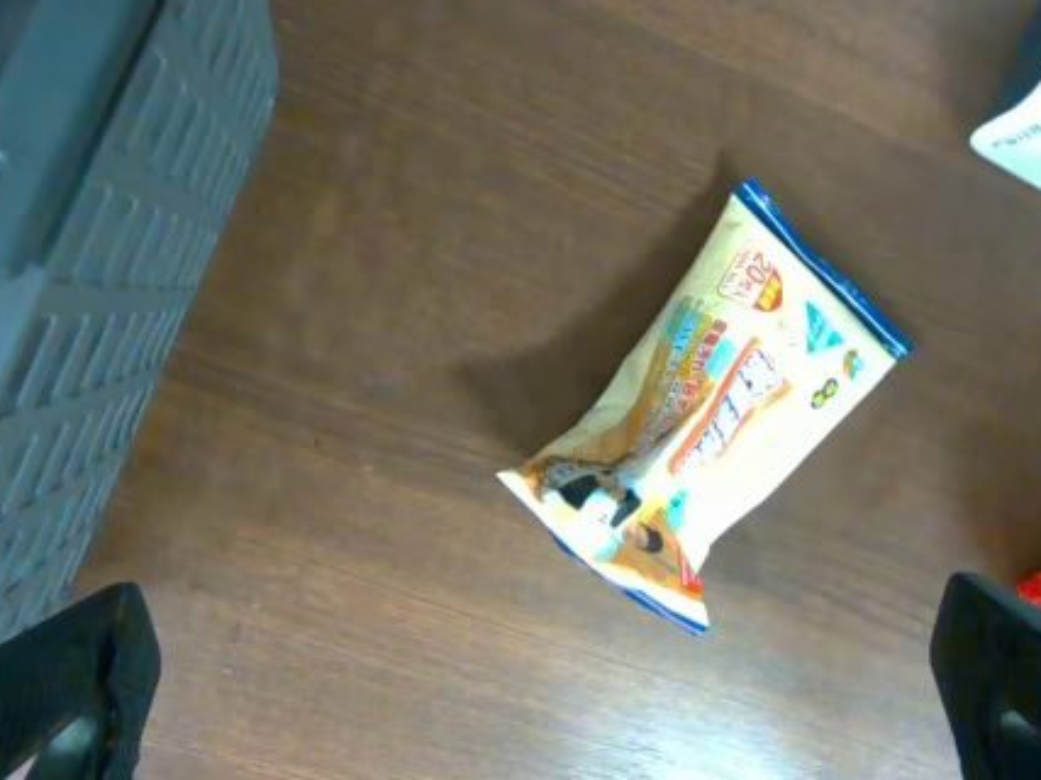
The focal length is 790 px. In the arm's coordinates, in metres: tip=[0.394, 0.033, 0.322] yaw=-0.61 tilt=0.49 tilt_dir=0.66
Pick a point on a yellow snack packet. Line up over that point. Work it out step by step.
Yellow snack packet: at (769, 349)
Spot straight below the gripper: (451, 411)
Gap right in the image ≈ 0.163 m
Gap up in the image ≈ 0.035 m
Image right, in the arm's axes = (cos(yaw), sin(yaw)) = (cos(-0.61), sin(-0.61)) = (0.820, -0.573)
Image up, in the arm's axes = (-sin(yaw), cos(yaw)) = (0.573, 0.820)
Move = gap right · image right + gap up · image up = 0.163 · (0.820, -0.573) + 0.035 · (0.573, 0.820) = (0.154, -0.065) m
New position = tip + move = (0.394, 0.033) + (0.154, -0.065) = (0.548, -0.032) m
Length of the move = √(0.154² + (-0.065)²) = 0.167 m
Lined up already (within 0.02 m)? 0.167 ≥ 0.02, so no
